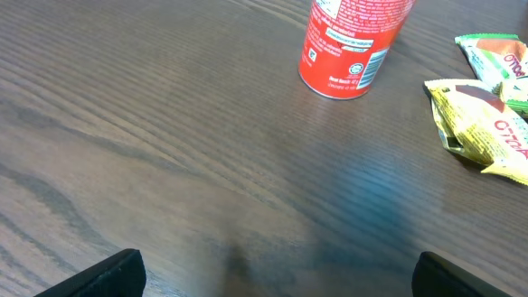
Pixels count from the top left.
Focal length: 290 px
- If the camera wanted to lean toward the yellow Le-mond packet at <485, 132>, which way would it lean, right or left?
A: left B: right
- B
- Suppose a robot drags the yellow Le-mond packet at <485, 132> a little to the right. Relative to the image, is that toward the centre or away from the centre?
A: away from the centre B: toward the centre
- A
